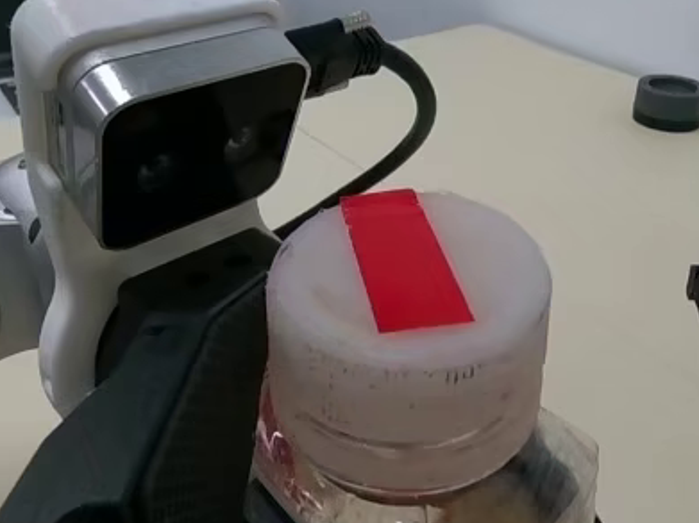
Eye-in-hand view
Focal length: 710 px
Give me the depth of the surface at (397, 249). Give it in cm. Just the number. 10.1
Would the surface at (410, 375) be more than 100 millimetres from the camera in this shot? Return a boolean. false
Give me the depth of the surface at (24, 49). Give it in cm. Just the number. 12.3
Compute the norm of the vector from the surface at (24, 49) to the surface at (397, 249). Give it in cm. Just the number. 7.5
